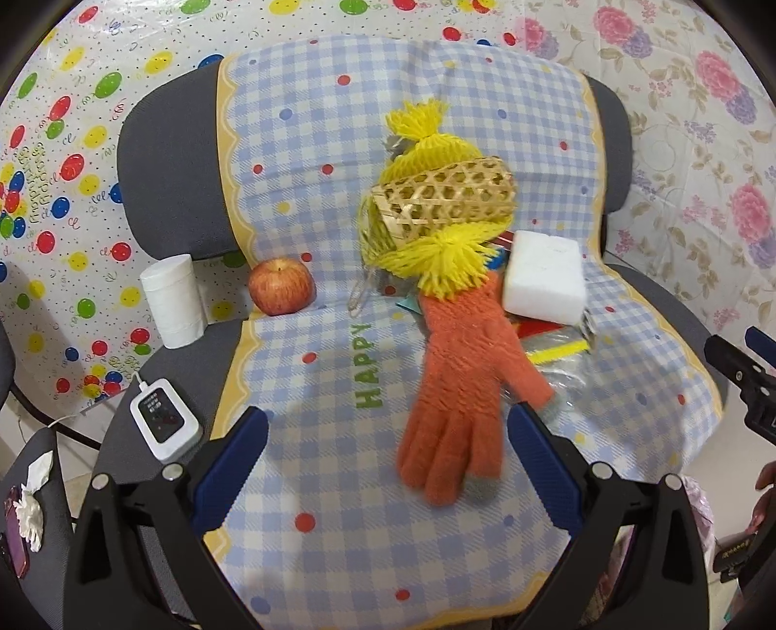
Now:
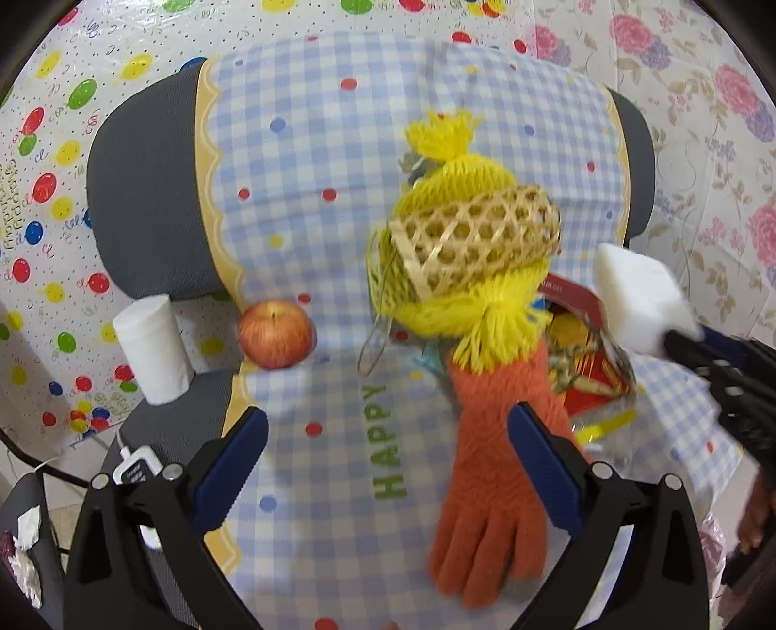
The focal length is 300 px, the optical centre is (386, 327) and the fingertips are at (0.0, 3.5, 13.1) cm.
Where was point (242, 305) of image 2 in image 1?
[252, 262]
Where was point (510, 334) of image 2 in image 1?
[461, 263]
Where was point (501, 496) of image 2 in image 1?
[460, 400]
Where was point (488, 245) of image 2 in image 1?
[450, 203]
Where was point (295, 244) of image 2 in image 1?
[298, 209]
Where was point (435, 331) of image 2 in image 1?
[407, 270]
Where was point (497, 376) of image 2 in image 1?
[457, 303]
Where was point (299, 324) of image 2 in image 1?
[300, 276]
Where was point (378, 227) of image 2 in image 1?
[367, 195]
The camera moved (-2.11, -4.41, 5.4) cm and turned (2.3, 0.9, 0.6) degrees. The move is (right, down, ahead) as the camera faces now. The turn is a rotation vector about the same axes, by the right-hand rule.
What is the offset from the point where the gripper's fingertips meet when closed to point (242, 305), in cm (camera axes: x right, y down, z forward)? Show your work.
Same point in image 1: (252, 262)
Lens distortion: too large to triangulate
Depth ≈ 31.8 cm
Right of the camera ≈ -16.8 cm
Down from the camera ≈ -2.6 cm
Offset = (right, down, depth) − fingertips = (-16.8, -2.6, 31.8) − (0.0, 3.5, 13.1) = (-16.8, -6.1, 18.7) cm
Between the fingers? no
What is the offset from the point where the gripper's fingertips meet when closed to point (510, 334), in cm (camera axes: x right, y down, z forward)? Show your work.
Same point in image 1: (461, 263)
Lens distortion: small
Corrected for the turn = (461, 263) rotated by (-2.3, -0.9, -0.6) degrees = (455, 275)
Parallax in y = 275 − 334 = -59 px
Pixels from centre = 275 − 327 = -52 px
Depth = (focal length × move down − pixels from centre × move ahead) ÷ parallax = (300 × (-4.41) − (-52) × 5.4) ÷ (-59) = (-1323 − (-280.8)) ÷ (-59) = -1042.2 ÷ (-59) = 17.7 cm
Right of the camera ≈ 7.7 cm
Down from the camera ≈ 0.4 cm
Offset = (right, down, depth) − fingertips = (7.7, 0.4, 17.7) − (0.0, 3.5, 13.1) = (7.7, -3.1, 4.6) cm
Between the fingers? no
